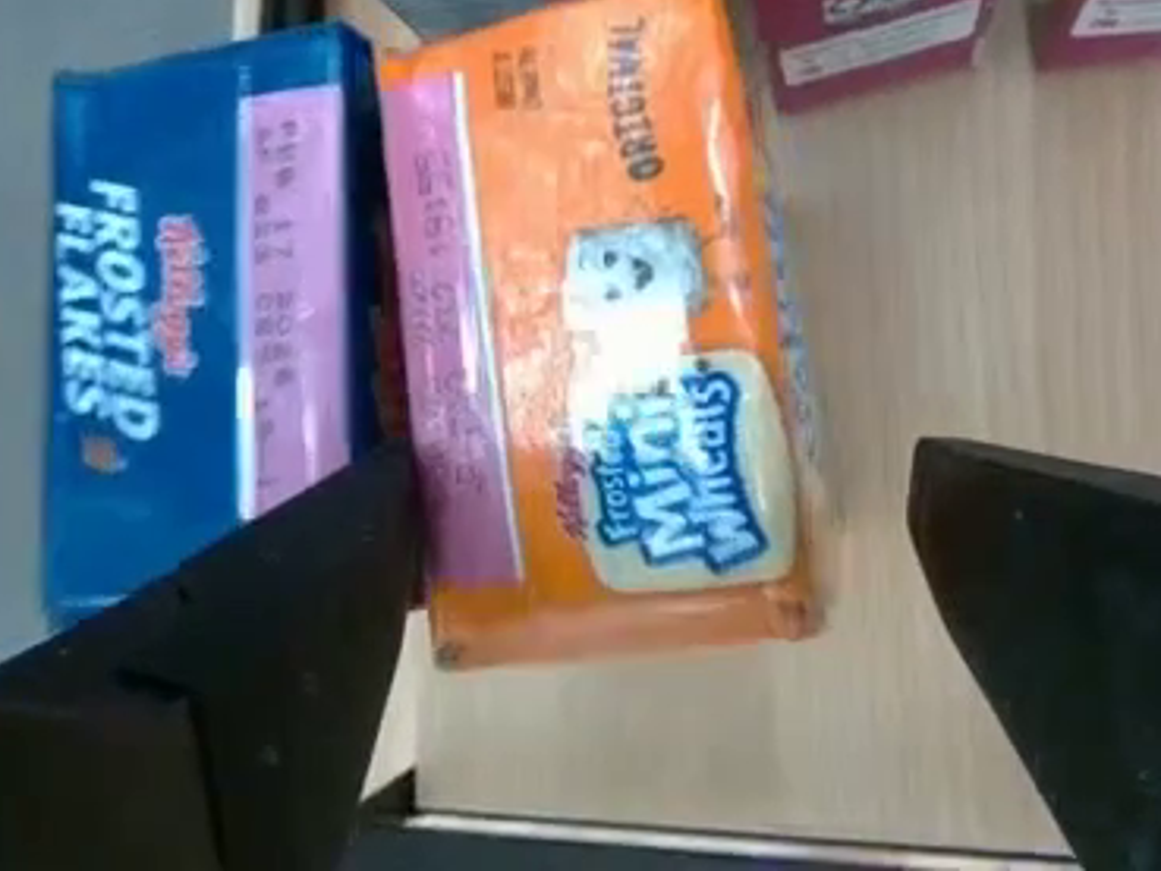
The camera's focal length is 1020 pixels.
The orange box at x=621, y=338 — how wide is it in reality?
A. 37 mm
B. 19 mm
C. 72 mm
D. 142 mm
A
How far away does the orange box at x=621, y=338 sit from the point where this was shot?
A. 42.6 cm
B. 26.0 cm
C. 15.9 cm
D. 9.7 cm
D
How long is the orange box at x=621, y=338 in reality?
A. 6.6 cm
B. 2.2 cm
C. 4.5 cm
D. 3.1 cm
A
